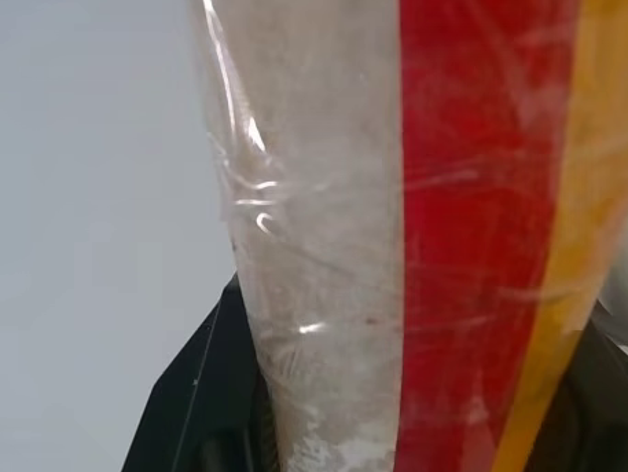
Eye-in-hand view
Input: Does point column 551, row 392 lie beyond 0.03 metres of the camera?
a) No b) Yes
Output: b
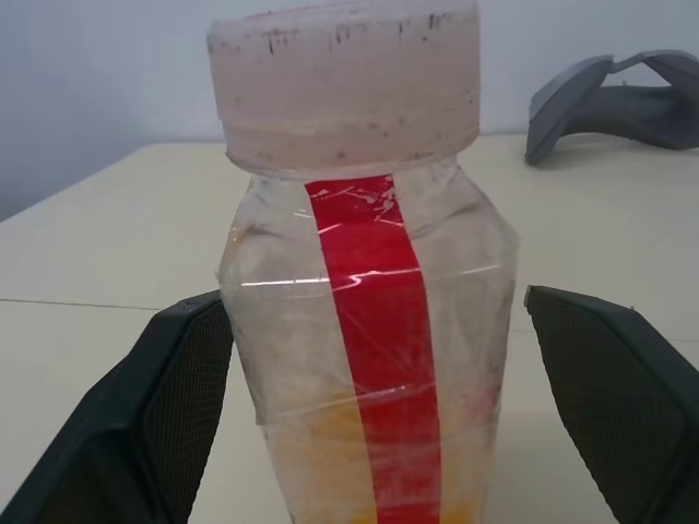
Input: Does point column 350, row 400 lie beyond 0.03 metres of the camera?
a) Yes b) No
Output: a
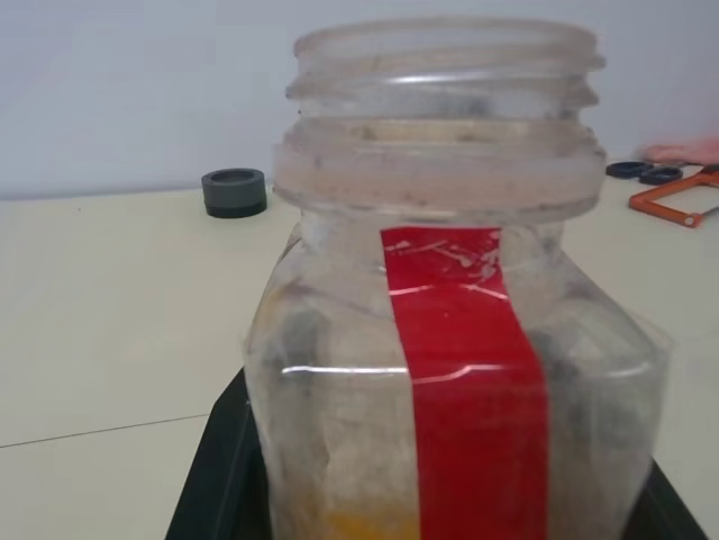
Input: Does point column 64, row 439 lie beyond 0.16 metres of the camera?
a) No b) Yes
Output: b
